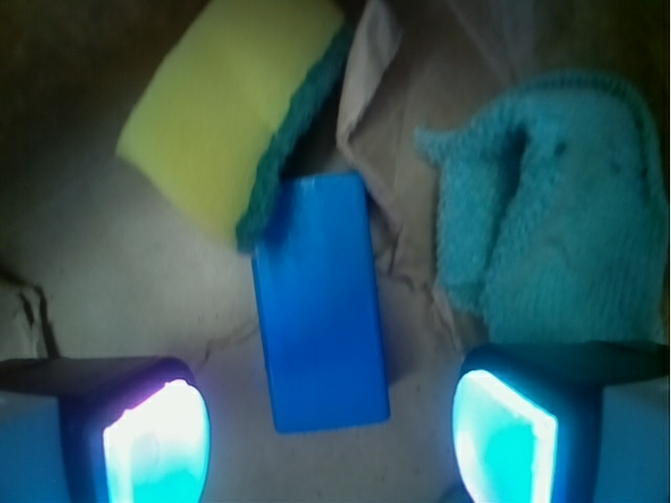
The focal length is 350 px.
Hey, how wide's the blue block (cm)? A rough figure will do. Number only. 3
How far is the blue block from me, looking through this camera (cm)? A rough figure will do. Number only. 8
